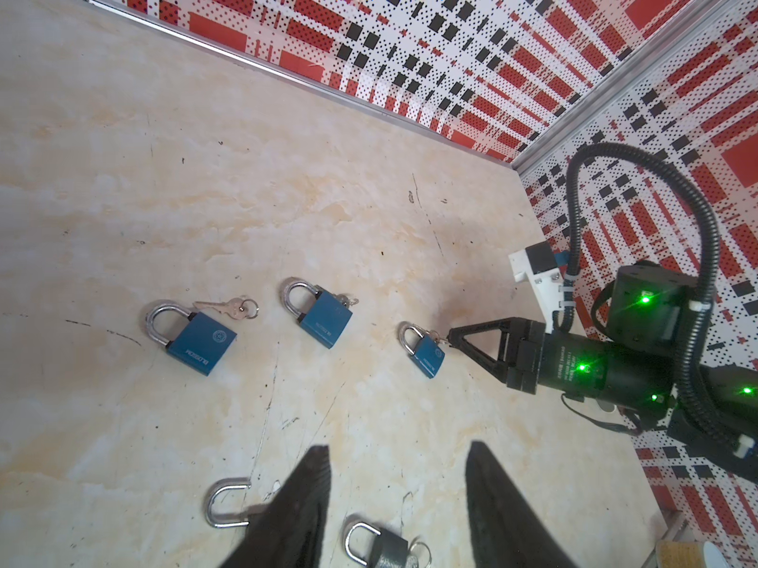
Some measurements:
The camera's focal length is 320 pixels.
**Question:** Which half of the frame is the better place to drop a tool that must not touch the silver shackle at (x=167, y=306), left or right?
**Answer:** right

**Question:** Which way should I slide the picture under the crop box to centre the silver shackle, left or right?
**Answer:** right

